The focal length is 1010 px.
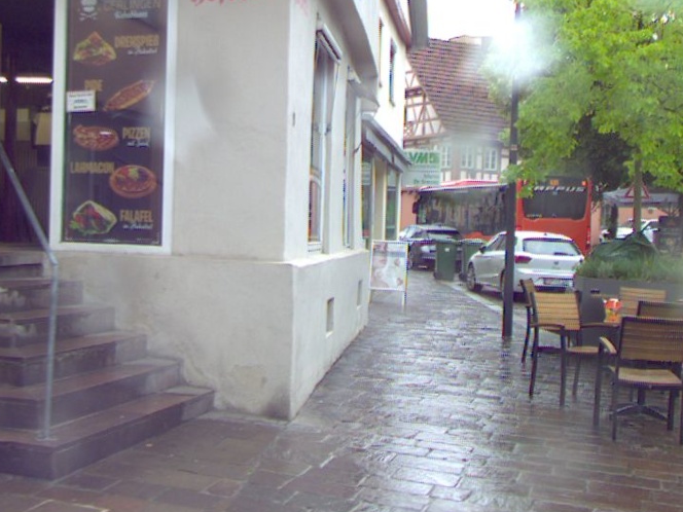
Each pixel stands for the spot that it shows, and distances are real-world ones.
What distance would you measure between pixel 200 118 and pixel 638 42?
5.55m

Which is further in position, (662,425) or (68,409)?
(662,425)

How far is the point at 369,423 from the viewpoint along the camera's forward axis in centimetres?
730

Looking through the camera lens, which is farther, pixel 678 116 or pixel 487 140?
pixel 487 140

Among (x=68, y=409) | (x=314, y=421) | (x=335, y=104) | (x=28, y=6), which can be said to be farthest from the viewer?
(x=335, y=104)

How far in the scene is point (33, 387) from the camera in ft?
19.9

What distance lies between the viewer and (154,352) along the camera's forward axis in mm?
7510

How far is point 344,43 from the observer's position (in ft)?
38.5

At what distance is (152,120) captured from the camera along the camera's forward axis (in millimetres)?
7603

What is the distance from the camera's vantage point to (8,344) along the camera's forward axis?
6273 millimetres

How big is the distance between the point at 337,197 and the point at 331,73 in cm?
230

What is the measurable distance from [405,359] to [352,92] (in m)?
4.14

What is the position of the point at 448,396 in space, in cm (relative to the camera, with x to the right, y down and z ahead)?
(87, 113, 863)

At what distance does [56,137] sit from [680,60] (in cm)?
728

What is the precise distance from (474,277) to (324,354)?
1415 cm

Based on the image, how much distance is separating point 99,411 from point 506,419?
3042 millimetres

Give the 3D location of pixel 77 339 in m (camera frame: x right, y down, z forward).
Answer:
(-1.91, 0.58, 7.14)

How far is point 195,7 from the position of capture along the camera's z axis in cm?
750

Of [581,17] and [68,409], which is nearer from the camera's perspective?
[68,409]

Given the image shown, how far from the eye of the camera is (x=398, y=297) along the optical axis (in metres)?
18.9

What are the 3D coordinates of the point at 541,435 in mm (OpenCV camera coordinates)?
(1382, 1211, 7367)

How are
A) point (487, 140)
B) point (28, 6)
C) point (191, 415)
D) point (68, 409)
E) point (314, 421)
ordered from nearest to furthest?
point (68, 409), point (191, 415), point (314, 421), point (28, 6), point (487, 140)

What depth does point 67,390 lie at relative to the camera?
239 inches
